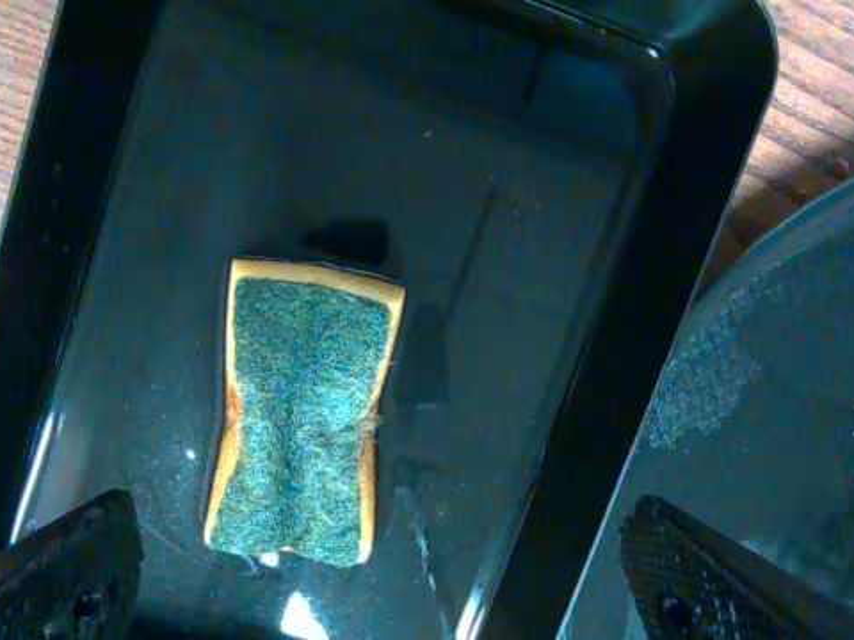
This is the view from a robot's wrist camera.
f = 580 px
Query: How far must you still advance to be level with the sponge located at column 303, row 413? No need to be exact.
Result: Around 7 cm.
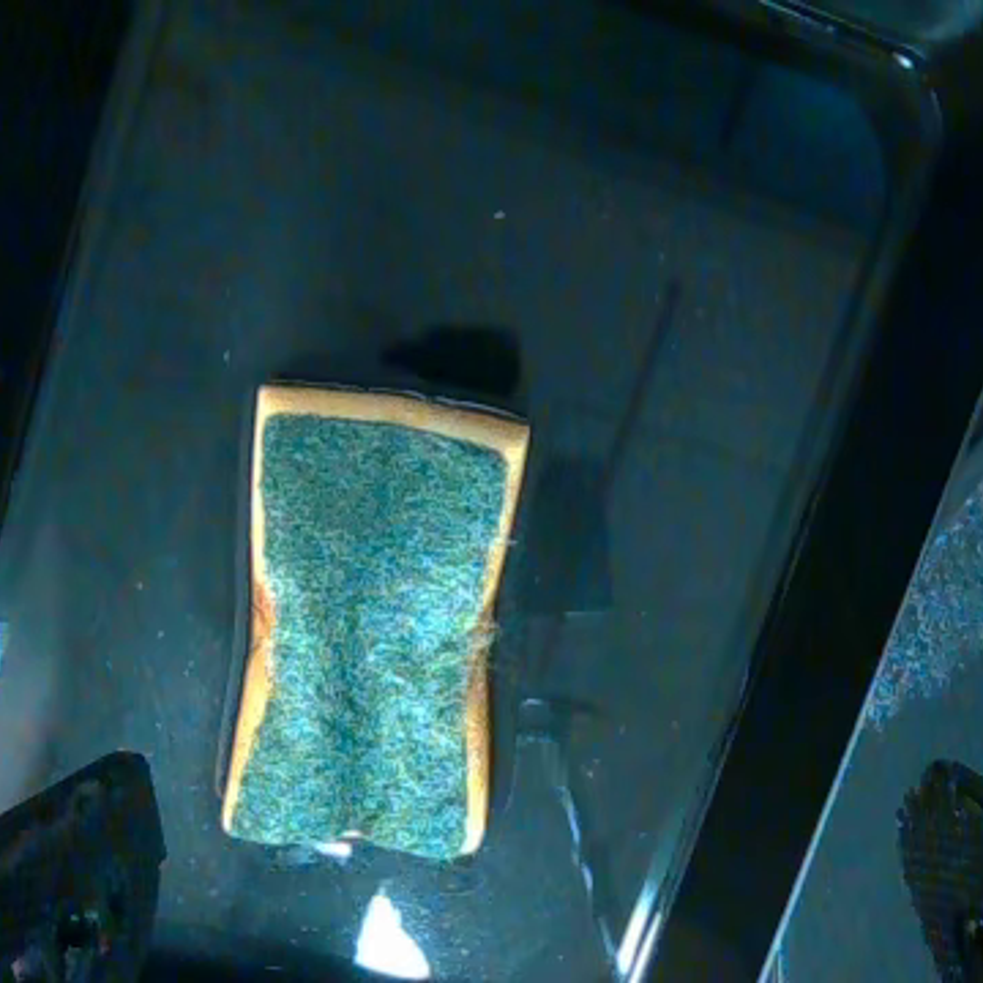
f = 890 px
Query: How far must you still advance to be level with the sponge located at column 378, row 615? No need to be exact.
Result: Around 7 cm.
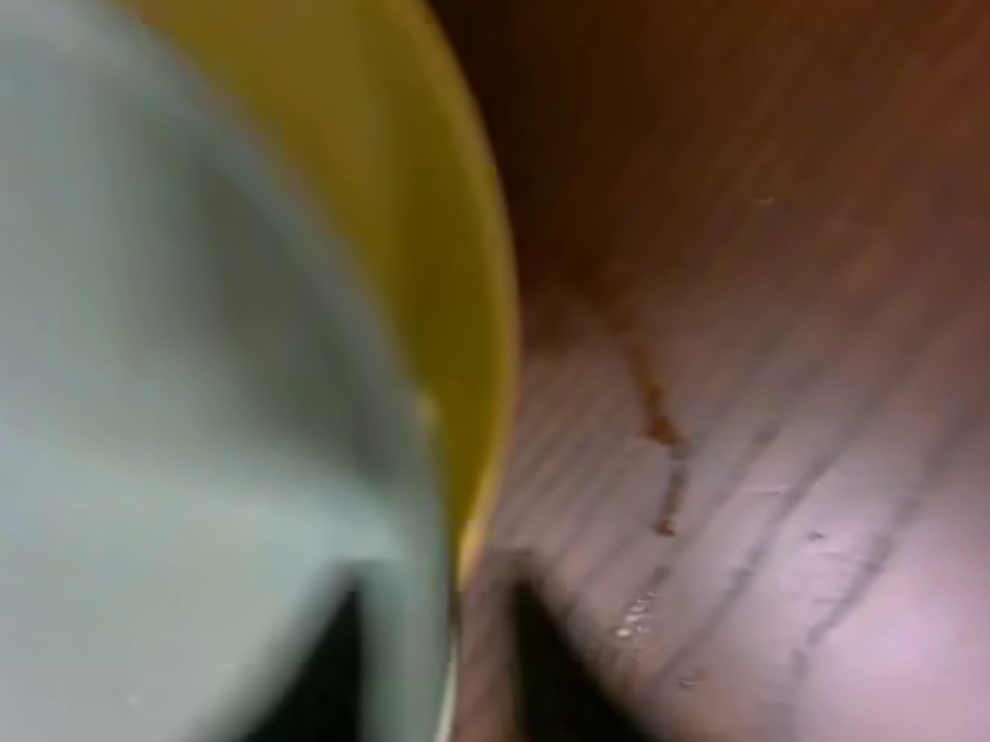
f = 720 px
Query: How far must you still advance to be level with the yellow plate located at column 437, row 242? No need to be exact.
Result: Around 3 cm.
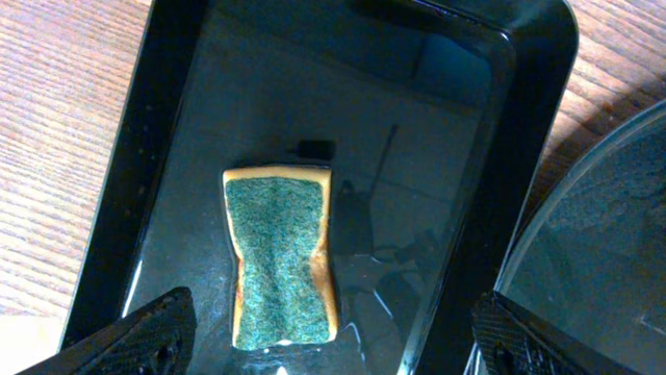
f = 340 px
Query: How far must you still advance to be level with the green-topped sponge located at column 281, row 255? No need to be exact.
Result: Around 6 cm.
